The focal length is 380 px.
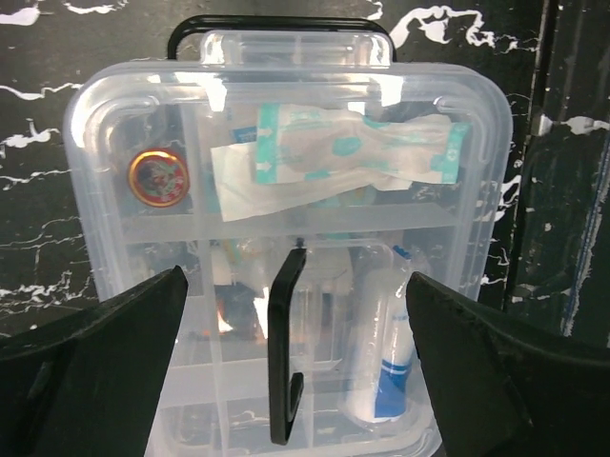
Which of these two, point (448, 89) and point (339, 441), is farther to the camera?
point (339, 441)

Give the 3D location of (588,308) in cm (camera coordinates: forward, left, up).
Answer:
(37.6, -29.6, -8.0)

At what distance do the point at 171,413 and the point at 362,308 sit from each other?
111mm

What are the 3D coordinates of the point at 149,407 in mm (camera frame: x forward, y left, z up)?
(115, 46, -55)

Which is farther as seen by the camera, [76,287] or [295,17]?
[76,287]

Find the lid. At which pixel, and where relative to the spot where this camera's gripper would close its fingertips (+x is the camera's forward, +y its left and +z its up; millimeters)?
[448,124], offset (2, -63, 62)

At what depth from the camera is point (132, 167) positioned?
0.147 meters

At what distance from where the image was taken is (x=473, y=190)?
0.544 ft

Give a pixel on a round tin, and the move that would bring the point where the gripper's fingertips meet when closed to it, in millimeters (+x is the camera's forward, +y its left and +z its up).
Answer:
(157, 178), offset (1, 55, 40)

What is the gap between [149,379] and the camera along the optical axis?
0.115 m

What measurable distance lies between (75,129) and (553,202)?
0.357 metres

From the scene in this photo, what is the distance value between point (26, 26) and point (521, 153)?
1.170 ft

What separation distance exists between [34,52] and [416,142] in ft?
0.771

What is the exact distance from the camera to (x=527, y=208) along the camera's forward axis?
1.058 feet

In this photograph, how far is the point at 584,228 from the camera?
33.8cm

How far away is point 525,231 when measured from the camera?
0.331m

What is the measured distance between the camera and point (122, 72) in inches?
5.14

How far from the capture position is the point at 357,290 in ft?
0.580

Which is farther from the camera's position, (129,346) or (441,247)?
(441,247)
